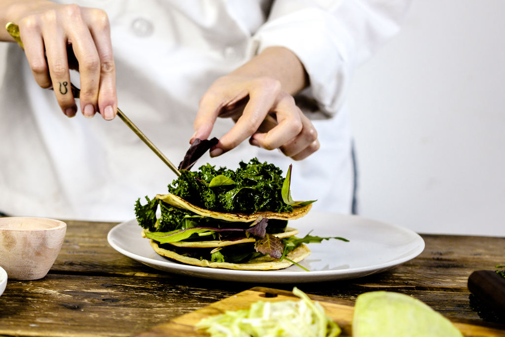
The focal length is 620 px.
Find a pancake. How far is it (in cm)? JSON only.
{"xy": [247, 266], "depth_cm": 48.6}
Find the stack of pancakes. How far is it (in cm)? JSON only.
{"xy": [227, 245], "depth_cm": 49.0}
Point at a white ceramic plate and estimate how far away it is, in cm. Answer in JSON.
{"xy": [321, 262], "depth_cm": 51.9}
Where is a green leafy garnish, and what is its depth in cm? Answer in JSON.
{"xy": [235, 194], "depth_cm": 48.2}
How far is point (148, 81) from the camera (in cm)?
75.6
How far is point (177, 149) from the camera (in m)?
0.786
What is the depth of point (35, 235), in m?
0.452
